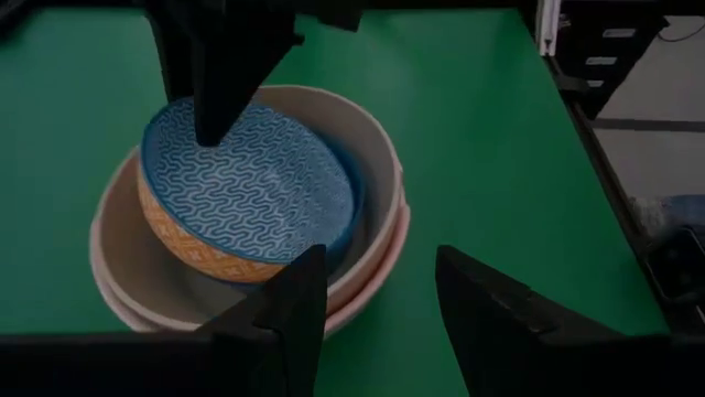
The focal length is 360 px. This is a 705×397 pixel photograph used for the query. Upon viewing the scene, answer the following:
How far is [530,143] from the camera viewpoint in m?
0.378

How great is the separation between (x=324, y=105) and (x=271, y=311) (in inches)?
7.34

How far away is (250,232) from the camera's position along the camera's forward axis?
183 millimetres

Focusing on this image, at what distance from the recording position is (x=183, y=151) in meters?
0.195

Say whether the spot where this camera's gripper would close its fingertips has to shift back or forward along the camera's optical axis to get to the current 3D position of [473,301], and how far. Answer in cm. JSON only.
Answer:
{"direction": "back", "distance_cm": 3.1}

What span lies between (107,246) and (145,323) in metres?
0.049

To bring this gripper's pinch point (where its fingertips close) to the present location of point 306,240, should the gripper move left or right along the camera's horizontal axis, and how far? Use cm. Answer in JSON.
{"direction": "left", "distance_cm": 3.5}

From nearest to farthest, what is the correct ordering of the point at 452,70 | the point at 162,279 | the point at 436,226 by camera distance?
1. the point at 162,279
2. the point at 436,226
3. the point at 452,70

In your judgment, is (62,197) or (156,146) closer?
(156,146)

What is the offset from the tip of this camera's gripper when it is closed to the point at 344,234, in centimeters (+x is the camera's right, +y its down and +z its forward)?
(-1.6, -0.3, 7.1)

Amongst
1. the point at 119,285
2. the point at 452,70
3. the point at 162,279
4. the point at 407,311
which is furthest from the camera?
the point at 452,70

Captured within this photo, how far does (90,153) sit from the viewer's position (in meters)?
0.364

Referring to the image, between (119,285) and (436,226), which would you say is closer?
(119,285)

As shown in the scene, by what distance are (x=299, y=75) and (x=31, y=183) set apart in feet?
0.983

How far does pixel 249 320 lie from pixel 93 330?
27.0 cm

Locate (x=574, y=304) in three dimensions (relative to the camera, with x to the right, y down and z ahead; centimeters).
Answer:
(16.9, 7.9, 27.2)

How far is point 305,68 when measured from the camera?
0.455 metres

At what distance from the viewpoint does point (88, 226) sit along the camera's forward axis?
1.023 feet

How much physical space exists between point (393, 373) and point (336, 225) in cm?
12.6

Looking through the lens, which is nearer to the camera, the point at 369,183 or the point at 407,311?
the point at 369,183

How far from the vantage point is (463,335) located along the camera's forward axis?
86 millimetres

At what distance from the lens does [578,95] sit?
17.61 inches

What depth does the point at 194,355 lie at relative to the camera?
0.115ft

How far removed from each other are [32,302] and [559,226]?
434 mm

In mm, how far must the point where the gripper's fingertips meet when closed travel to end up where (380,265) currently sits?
71

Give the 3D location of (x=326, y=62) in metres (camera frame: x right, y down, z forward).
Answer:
(-0.037, -0.182, 0.466)

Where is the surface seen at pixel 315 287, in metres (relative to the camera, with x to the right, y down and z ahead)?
(-0.010, 0.021, 0.087)
